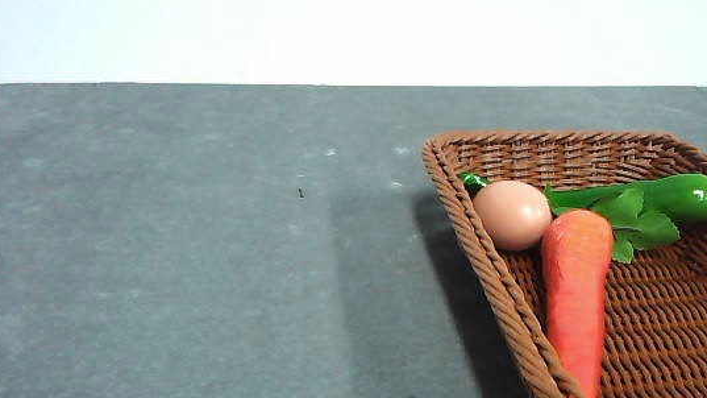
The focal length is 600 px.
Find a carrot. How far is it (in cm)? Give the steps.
Pixel: (577, 245)
Endpoints: (546, 302), (603, 307)
Span in the image = sqrt((603 - 546)**2 + (307 - 302)**2) = 57 px
Physical span ~ 2.8 cm
Distance = focal length * physical span / span in the image = 600 * 2.8 / 57 = 29.5 cm
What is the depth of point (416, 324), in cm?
33.4
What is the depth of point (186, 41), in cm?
64.6
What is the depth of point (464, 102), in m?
0.676
